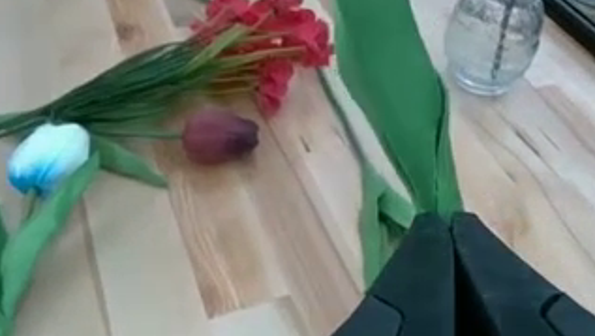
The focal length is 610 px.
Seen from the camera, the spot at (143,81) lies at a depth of 397 millimetres.
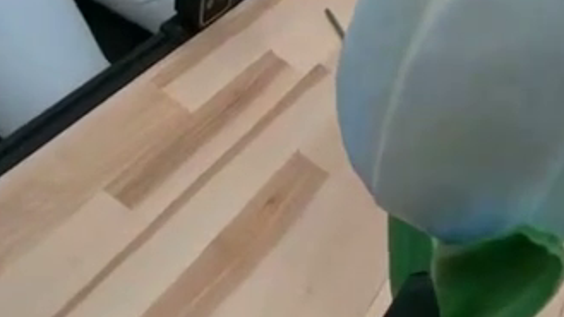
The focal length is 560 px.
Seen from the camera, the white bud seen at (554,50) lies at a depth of 61 millimetres.
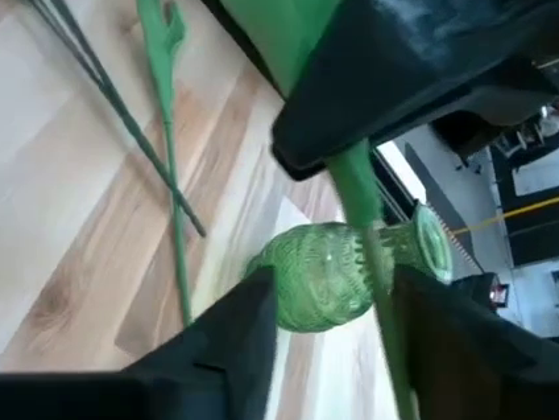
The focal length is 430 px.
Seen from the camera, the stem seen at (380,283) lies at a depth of 100 millimetres.
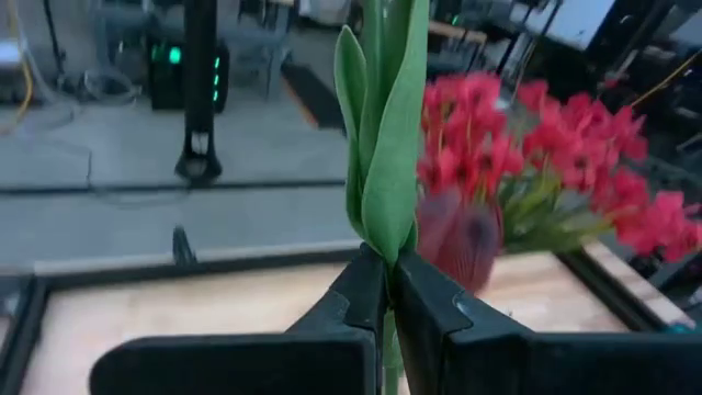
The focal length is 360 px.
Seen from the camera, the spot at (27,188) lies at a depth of 1686 millimetres.
